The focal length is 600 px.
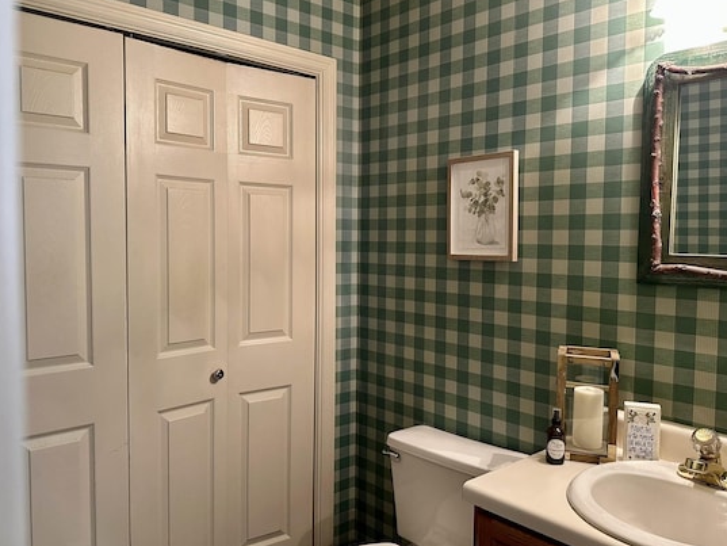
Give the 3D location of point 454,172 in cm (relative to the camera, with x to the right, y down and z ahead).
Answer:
(31, -34, 201)

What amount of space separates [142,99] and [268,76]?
1.55 ft

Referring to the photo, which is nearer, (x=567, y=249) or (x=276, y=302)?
(x=567, y=249)

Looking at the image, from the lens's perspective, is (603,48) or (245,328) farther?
(245,328)

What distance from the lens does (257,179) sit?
82.8 inches

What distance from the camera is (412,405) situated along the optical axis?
220 cm

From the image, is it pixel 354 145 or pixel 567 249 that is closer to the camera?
pixel 567 249

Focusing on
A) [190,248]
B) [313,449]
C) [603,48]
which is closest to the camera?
[603,48]

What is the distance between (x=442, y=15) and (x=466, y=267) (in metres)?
0.88

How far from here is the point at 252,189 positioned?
6.88 ft

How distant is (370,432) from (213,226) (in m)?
1.02

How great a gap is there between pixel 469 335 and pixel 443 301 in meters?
0.16

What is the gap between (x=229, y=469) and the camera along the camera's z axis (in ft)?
6.91

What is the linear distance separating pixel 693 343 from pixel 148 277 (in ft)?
5.09

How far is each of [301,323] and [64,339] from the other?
0.81 meters

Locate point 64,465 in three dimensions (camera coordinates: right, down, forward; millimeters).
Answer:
(-858, 551, 1750)

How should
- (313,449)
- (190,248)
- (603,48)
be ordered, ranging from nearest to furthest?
(603,48), (190,248), (313,449)

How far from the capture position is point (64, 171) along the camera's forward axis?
170cm

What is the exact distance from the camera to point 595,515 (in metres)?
1.22

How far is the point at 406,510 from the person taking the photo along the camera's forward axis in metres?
2.02

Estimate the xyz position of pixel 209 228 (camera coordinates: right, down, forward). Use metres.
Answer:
(-0.51, -0.15, 2.00)

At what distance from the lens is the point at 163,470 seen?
1950mm

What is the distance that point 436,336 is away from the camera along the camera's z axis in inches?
82.9
